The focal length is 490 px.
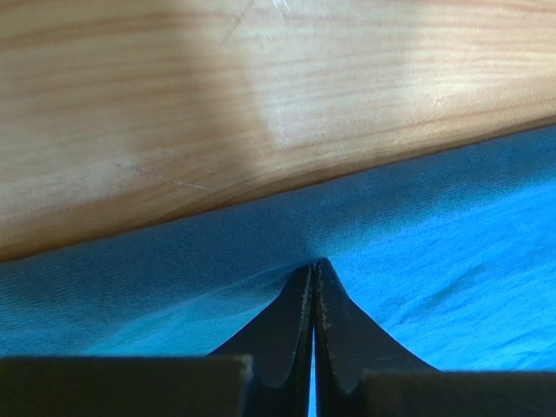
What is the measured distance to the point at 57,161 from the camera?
0.094 m

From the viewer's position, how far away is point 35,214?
4.01 inches

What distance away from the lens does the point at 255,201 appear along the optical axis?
0.121m

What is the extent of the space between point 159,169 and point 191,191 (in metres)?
0.011

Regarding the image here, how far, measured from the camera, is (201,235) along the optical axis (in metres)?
0.119

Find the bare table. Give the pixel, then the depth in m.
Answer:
(167,63), 0.085 m

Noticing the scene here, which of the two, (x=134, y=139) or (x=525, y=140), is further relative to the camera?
(x=525, y=140)

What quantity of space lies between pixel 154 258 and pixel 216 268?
0.015 meters

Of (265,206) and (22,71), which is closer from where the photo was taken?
(22,71)

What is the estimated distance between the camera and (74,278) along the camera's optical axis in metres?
0.113

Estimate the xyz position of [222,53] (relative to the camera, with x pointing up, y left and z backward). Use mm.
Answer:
(27, 10, -87)

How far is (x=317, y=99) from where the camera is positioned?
0.336ft

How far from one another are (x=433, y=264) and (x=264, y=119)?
3.97 inches

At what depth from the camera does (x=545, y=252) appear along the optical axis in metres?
0.197

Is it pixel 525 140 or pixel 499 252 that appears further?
pixel 499 252

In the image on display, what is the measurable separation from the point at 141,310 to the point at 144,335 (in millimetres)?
14

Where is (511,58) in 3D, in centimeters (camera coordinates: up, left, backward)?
(3.6, -5.6, -11.2)

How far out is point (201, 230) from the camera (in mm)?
119
